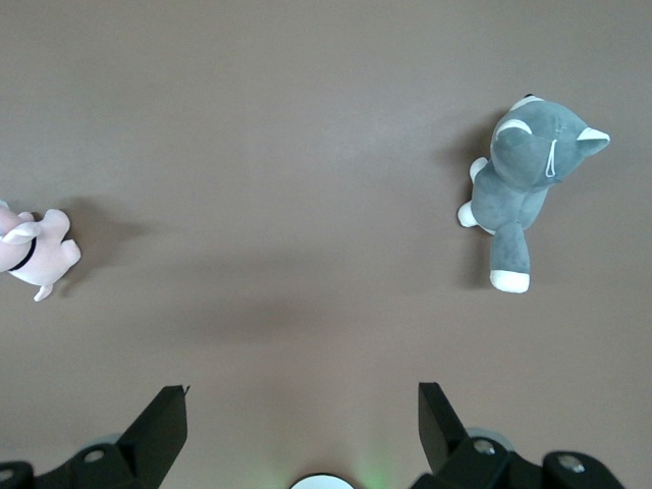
<question>Find any puppy. Give the pixel, then the depth in meters. Return JSON.</question>
<answer>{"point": [31, 251], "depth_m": 0.57}</answer>
